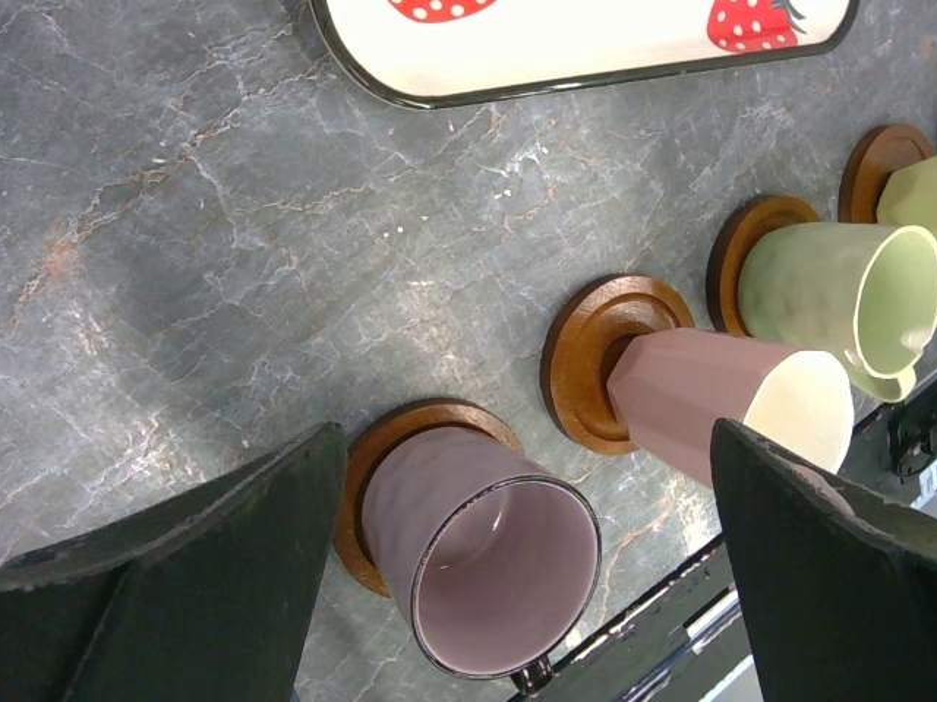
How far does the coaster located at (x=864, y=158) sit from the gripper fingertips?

0.418 meters.

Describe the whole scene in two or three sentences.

A gray marble-patterned surface holds a row of pastel cups, each on a round brown wooden coaster. Part of a white tray with a dark rim and strawberry designs shows at the top. Two dark gripper fingers reach in from the bottom of the view.

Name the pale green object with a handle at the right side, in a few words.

A pale green mug

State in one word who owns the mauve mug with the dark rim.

Unknown; the photo can't tell.

